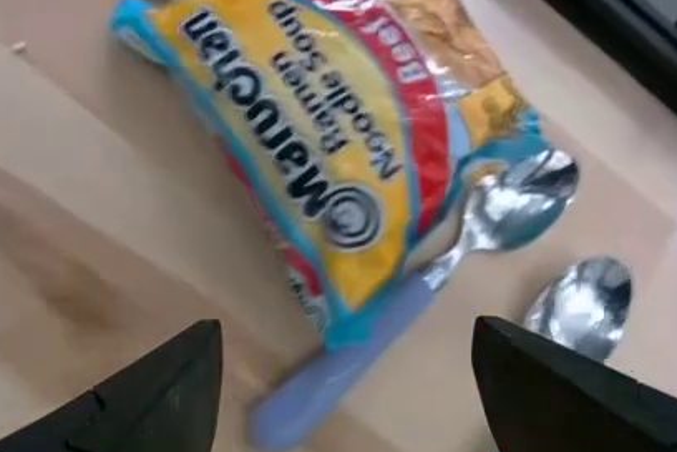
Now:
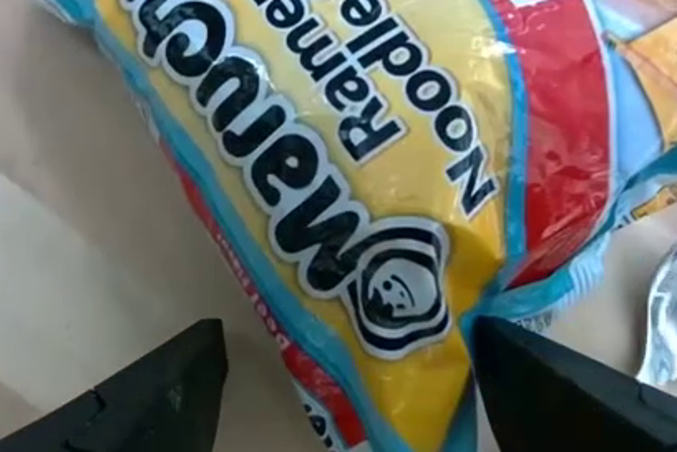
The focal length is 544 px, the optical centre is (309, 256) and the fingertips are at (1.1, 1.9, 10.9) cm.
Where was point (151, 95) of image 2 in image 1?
[215, 111]
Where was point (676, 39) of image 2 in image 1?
[481, 98]
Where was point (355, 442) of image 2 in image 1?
[317, 296]
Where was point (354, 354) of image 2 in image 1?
[321, 250]
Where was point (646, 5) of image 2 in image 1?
[466, 82]
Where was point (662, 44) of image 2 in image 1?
[475, 100]
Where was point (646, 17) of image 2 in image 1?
[466, 87]
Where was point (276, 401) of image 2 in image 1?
[265, 271]
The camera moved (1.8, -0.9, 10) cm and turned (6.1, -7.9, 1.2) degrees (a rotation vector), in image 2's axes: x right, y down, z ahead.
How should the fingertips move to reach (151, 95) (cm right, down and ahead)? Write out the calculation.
In image 1: (215, 111)
Lens distortion: small
Corrected for the turn = (215, 111) rotated by (-6.1, 7.9, -1.2) degrees = (290, 174)
Shift in x = 290 - 151 = 139 px
Pixels from centre = 290 - 309 = -19 px
Depth = (focal length * move right - pixels from centre * move ahead) / shift = (544 * 1.8 - (-19) * 10) / 139 = (979.2 - (-190)) / 139 = 1169.2 / 139 = 8.4 cm
Right of the camera = (x - centre x) * depth / focal length = (151 - 309) * 8.4 / 544 = -2.4 cm
Down from the camera = (y - centre y) * depth / focal length = (95 - 256) * 8.4 / 544 = -2.5 cm
Offset = (right, down, depth) - fingertips = (-2.4, -2.5, 8.4) - (1.1, 1.9, 10.9) = (-3.5, -4.4, -2.5) cm
Between the fingers? no
